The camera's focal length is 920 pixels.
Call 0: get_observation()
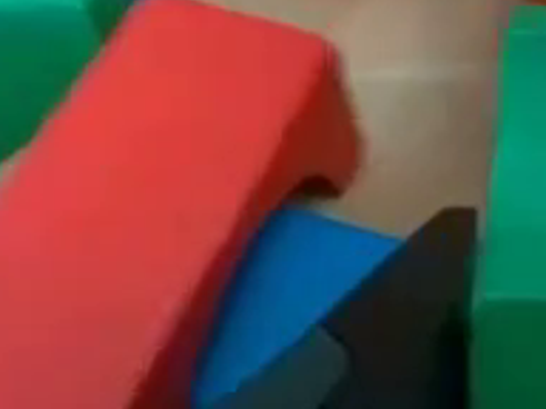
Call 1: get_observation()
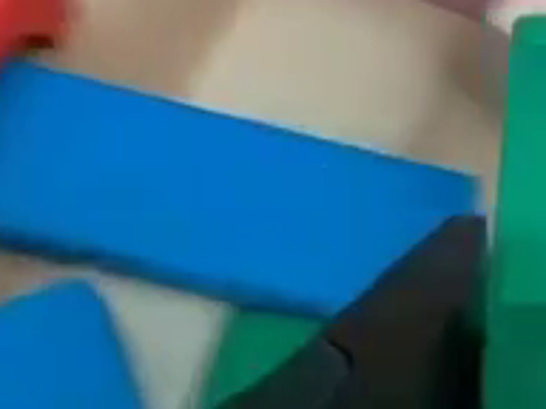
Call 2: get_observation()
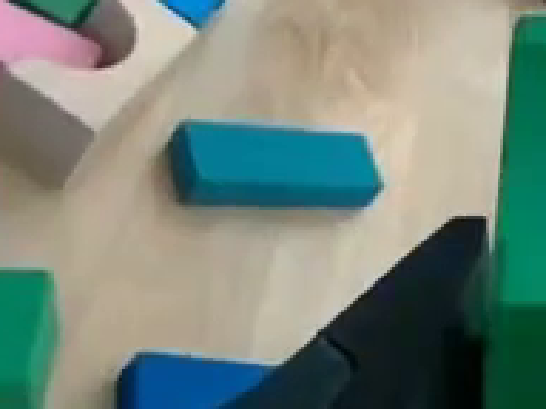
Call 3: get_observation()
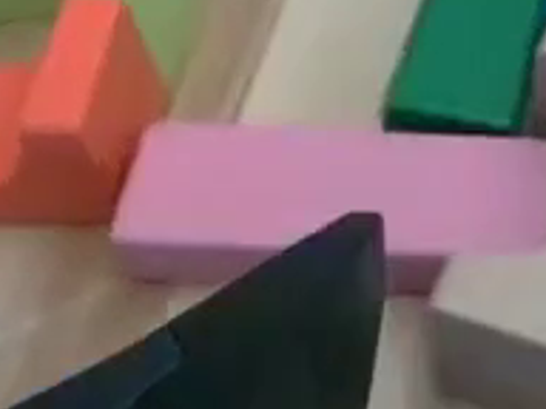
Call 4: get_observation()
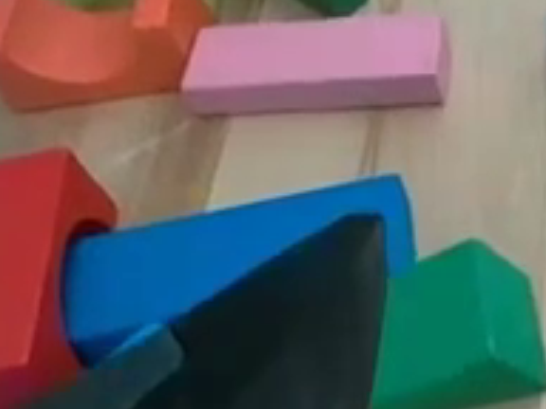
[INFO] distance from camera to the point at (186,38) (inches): 11
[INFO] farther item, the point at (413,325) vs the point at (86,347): point at (86,347)
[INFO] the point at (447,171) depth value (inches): 10
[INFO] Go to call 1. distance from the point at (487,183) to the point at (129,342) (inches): 3
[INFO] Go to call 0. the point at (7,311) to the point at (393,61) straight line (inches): 3
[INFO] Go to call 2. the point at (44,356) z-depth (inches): 10
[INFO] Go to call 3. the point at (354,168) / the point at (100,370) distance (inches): 3
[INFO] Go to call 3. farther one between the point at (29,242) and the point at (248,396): point at (29,242)
